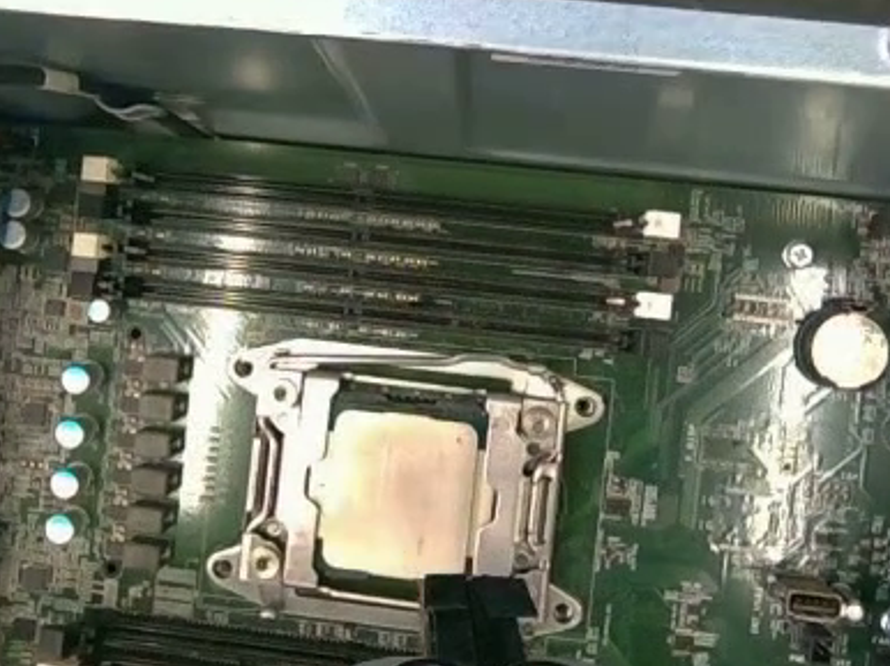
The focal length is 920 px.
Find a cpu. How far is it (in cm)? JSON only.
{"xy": [390, 489], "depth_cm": 24.6}
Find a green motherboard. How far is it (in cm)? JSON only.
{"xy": [741, 466], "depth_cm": 24.8}
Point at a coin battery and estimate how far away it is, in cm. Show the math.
Location: (838, 346)
Opposite edges: (842, 309), (842, 388)
Size in the image = 388 - 309 = 79 px
Physical size ≈ 2.1 cm
Depth = focal length × physical size / size in the image = 920 × 2.1 / 79 = 24.5 cm
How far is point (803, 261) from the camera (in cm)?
24.7
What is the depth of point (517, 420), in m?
0.25
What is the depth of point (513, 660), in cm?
12.9
